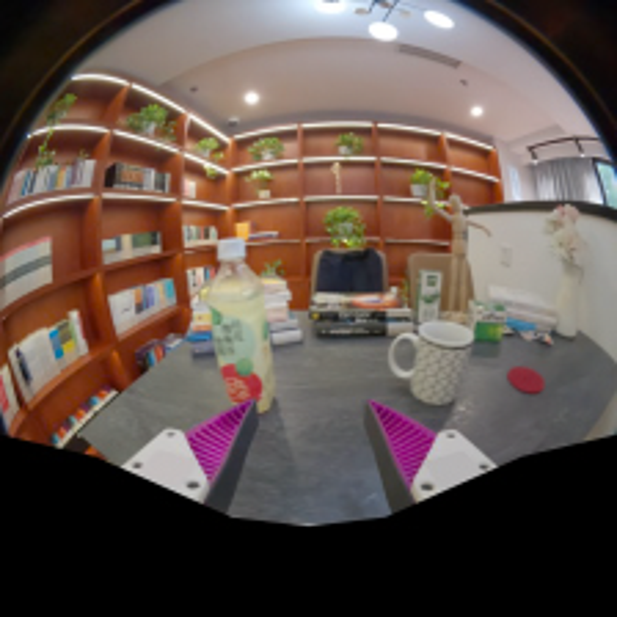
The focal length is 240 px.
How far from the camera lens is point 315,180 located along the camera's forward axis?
2.349 m

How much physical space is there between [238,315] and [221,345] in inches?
1.70

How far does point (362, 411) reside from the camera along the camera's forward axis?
278 millimetres

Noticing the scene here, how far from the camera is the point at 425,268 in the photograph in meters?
1.090

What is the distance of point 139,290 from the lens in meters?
1.415

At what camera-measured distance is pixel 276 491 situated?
16.8 centimetres

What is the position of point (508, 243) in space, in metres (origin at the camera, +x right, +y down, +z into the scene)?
(0.949, -0.304, 0.816)

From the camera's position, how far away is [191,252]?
2044mm

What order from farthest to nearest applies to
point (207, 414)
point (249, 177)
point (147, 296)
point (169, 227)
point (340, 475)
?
point (249, 177), point (169, 227), point (147, 296), point (207, 414), point (340, 475)

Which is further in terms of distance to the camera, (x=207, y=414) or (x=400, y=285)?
(x=400, y=285)

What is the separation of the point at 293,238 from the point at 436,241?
156.3cm

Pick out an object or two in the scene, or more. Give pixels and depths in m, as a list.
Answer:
- bottle (241, 331): 0.246 m
- table (318, 414): 0.280 m
- mug (433, 362): 0.259 m

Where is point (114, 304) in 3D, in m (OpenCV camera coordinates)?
(-1.270, -0.018, 1.167)

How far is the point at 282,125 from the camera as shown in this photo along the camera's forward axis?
2041 millimetres

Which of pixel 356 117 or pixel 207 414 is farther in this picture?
pixel 356 117

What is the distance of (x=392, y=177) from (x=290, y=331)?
7.966 feet

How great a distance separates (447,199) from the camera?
2.076m

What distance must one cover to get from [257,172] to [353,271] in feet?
6.173
